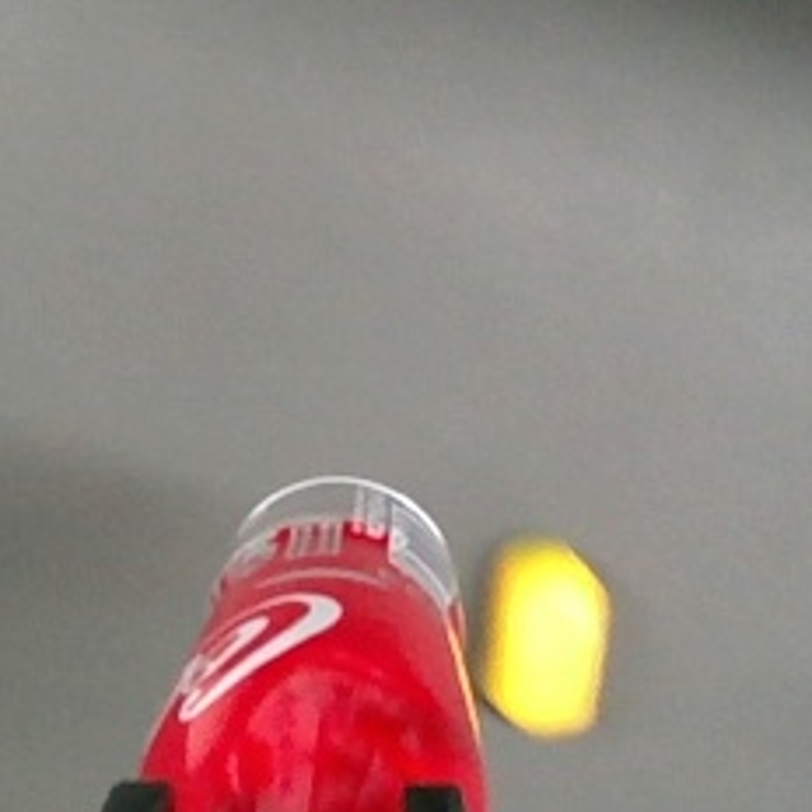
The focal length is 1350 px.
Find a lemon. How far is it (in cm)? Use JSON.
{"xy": [544, 638], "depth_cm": 56.5}
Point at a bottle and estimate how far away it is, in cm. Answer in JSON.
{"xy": [309, 764], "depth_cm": 15.2}
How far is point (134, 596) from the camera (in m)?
0.613
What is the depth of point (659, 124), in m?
0.580
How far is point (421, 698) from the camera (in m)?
0.170
